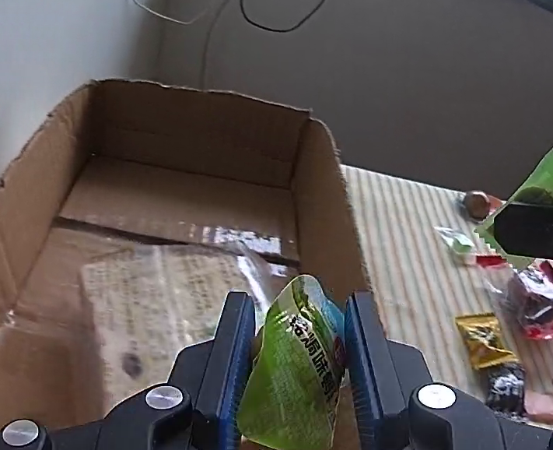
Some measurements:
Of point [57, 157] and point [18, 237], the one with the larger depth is point [57, 157].
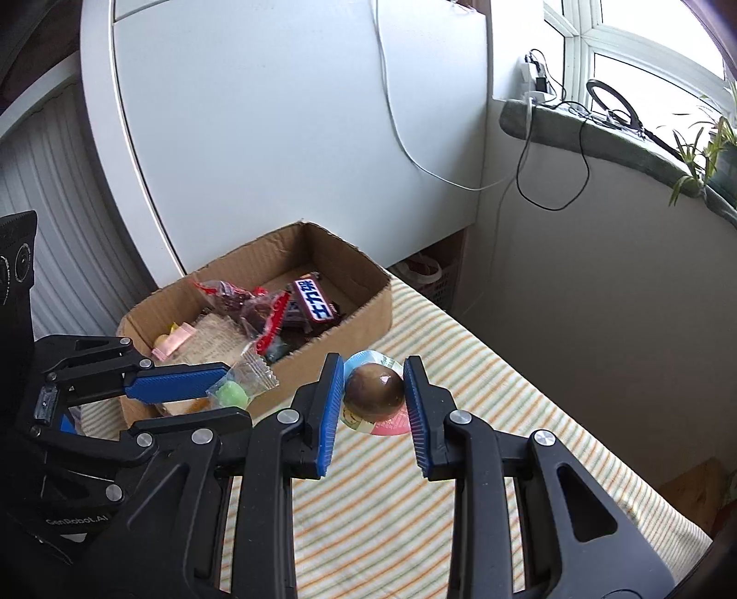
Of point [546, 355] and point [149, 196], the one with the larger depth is point [546, 355].
